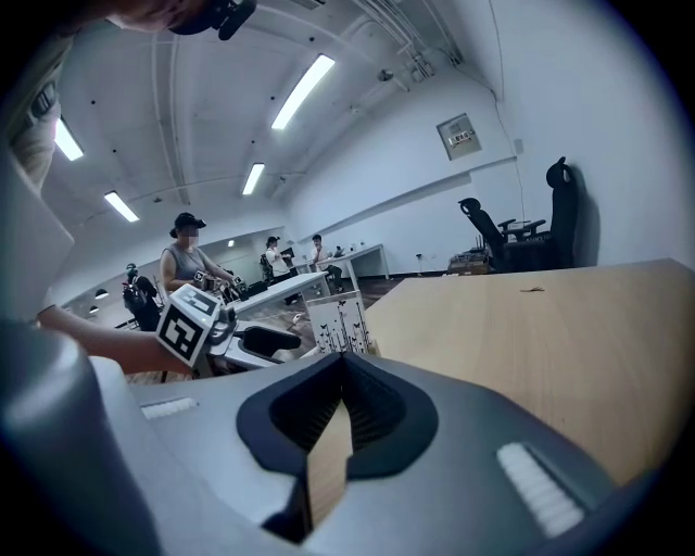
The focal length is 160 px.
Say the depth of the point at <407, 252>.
109.1 inches

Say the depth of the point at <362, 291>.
117.4 inches

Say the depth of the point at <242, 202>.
161.3 inches

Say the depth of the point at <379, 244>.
118.7 inches

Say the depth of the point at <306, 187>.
151.3 inches

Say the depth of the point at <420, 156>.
76.5 inches

